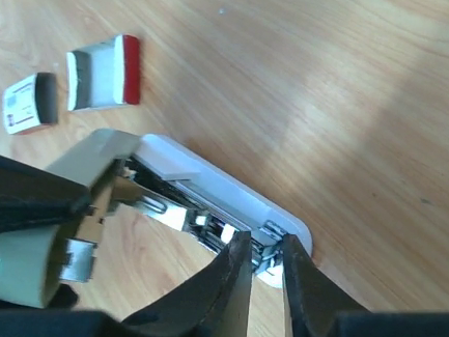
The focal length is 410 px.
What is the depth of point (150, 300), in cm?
23.6
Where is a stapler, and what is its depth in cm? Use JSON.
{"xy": [148, 172], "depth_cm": 16.6}
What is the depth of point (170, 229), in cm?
22.0
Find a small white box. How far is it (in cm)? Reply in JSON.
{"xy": [29, 100], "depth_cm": 29.8}
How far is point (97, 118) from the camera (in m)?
0.264
